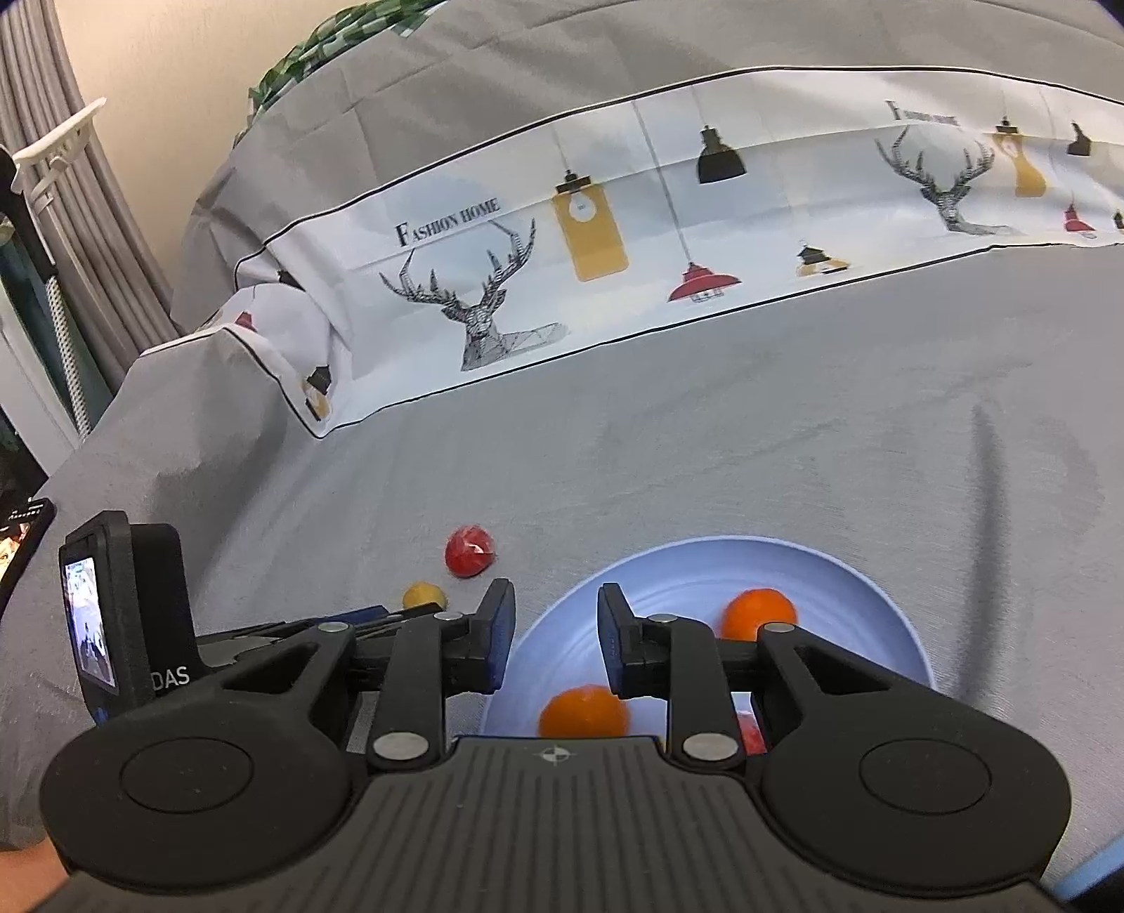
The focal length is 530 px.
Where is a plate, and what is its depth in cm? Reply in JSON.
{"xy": [865, 596], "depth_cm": 20.6}
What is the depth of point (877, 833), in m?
0.037
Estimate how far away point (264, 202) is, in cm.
54.2
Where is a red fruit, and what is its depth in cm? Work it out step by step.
Location: (470, 550)
Edges: (466, 525), (472, 577)
Span in pixels = sqrt((472 - 466)^2 + (577 - 525)^2) = 52 px
Actual span: about 3.4 cm
Depth = focal length * actual span / span in pixels = 530 * 3.4 / 52 = 34.7 cm
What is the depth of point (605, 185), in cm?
53.3
